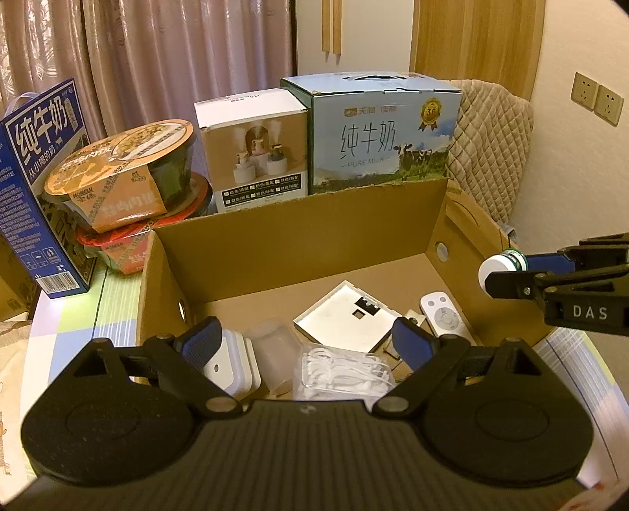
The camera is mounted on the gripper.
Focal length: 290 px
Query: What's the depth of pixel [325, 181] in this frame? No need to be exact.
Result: 41 cm.
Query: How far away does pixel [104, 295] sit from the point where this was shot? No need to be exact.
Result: 35 cm.
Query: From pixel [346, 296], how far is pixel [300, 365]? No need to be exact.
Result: 13 cm.
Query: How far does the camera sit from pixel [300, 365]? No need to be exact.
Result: 23 cm.
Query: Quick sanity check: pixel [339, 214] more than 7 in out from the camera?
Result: Yep.
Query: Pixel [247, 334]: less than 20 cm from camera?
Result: Nope.
